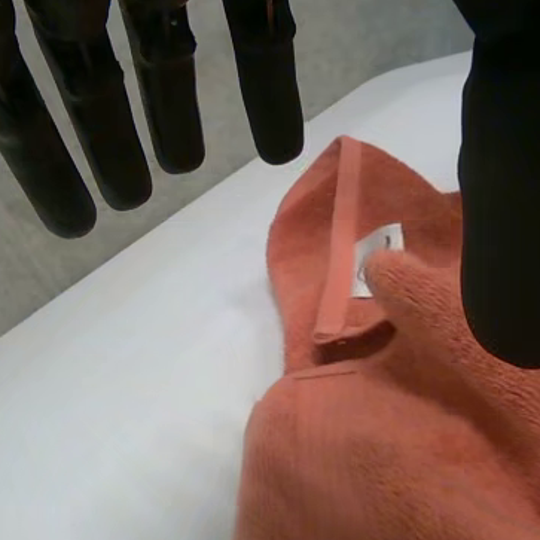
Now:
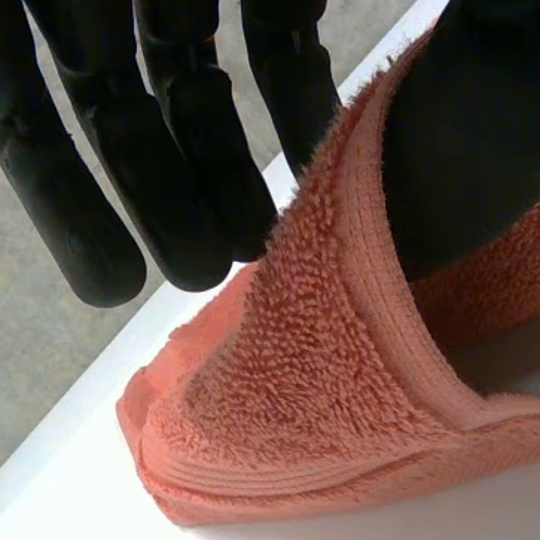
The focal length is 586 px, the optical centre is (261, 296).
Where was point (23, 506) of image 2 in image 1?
out of view
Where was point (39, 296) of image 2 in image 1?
out of view
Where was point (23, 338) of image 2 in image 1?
out of view
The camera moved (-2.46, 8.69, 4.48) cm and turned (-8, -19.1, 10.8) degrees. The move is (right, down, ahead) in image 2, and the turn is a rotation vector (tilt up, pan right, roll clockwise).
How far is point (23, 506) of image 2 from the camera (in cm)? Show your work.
In image 1: out of view, so can't triangulate
Estimated depth ≈ 50.3 cm
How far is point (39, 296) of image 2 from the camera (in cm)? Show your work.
In image 1: out of view, so can't triangulate
Estimated depth ≈ 65.3 cm
